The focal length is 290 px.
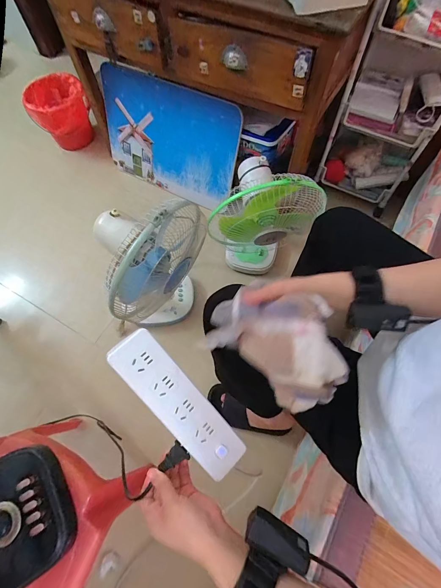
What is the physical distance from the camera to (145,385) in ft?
1.183

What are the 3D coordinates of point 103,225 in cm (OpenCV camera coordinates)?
(-28.3, -16.5, 69.6)

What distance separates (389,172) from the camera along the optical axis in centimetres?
110.0

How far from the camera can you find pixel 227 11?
2.091 feet

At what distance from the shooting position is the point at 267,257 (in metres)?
1.003

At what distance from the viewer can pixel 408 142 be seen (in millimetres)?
955

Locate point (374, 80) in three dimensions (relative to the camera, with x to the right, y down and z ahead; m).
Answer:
(0.517, -0.717, 0.970)

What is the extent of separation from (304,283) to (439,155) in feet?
3.103

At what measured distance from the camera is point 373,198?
1163 mm

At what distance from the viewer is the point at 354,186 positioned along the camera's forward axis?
1.162 meters

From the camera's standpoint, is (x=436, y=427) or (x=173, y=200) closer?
(x=436, y=427)

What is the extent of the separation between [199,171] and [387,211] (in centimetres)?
77.9

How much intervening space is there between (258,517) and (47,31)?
2.221 meters

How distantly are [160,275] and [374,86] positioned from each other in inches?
37.38

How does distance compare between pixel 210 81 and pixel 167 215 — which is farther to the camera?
pixel 210 81

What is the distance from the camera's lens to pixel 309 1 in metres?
0.652

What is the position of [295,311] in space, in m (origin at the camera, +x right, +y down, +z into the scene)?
(0.093, 0.022, 0.356)

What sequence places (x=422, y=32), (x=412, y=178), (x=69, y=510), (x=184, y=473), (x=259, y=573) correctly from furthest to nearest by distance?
(x=412, y=178), (x=422, y=32), (x=69, y=510), (x=184, y=473), (x=259, y=573)

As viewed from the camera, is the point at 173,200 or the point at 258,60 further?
the point at 173,200

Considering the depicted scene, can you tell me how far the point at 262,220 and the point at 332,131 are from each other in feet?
1.706

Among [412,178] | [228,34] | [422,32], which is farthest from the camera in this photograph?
[412,178]

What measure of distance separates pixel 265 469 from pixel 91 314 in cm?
73.9

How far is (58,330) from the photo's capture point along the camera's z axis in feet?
3.231
